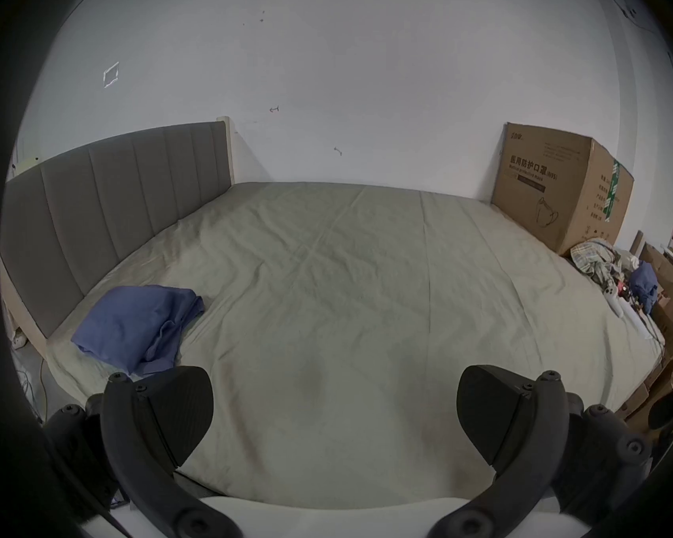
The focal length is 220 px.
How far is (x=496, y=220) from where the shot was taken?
32.03 inches

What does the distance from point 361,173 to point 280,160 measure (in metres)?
0.432

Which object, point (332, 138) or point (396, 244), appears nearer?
point (396, 244)

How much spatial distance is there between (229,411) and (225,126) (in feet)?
3.998

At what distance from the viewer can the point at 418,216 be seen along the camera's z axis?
75.5 cm

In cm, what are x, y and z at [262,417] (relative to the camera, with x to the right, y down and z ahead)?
(-8.5, 17.4, 21.6)

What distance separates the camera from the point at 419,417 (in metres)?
0.221

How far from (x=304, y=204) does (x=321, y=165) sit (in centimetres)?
41.0

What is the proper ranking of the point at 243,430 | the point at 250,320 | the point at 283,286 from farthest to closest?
the point at 283,286
the point at 250,320
the point at 243,430

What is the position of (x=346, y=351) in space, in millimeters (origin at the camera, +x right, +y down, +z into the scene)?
(14, 117, 304)

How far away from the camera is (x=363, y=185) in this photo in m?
1.082

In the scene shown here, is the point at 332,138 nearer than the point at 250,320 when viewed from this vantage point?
No

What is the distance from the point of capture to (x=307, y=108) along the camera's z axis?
90.2 centimetres

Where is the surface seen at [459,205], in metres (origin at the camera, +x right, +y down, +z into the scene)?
(0.585, -0.297, 0.932)

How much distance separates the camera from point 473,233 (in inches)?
26.23

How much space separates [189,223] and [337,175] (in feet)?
2.486

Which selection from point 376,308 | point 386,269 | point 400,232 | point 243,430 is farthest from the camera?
point 400,232

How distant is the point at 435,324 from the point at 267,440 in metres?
0.301

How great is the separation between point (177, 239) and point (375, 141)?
0.962 meters

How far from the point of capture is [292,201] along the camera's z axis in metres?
0.824

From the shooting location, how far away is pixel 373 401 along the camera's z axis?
243 mm

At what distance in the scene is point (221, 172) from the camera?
0.945 meters

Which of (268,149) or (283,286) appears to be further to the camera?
(268,149)
